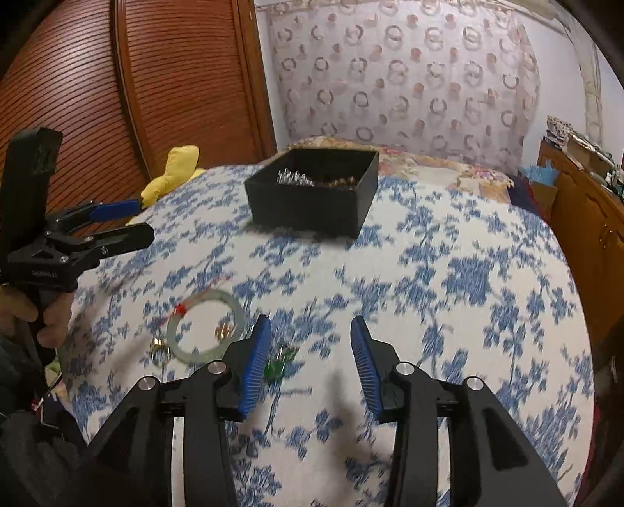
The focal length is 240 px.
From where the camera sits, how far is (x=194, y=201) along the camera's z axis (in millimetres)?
373

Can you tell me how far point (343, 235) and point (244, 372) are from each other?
7.54 inches

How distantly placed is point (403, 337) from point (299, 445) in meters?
0.100

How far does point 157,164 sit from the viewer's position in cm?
75.8

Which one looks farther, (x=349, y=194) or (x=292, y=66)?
(x=292, y=66)

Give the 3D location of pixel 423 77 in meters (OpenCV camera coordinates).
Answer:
(0.871, -1.442, 1.288)

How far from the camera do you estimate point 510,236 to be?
8.52 inches

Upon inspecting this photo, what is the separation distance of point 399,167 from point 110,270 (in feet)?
3.926

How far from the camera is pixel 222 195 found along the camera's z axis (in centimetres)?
37.0

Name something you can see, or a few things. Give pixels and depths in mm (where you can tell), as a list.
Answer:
- black box (312,203): 232 mm
- yellow plush toy (172,176): 594 mm
- slatted wooden doors (176,78): 660 mm
- pale jade bangle (172,332)

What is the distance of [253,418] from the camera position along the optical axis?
0.412ft

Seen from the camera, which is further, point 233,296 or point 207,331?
point 233,296

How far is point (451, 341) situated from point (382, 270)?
88 mm

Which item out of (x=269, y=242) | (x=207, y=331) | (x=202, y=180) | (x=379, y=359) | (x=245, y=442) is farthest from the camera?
(x=202, y=180)

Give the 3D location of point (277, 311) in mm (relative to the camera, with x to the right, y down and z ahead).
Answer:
(-26, 38, 188)

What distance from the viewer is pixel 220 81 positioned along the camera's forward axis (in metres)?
0.879

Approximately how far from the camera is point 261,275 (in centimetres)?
22.0

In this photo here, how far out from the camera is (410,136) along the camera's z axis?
1685mm
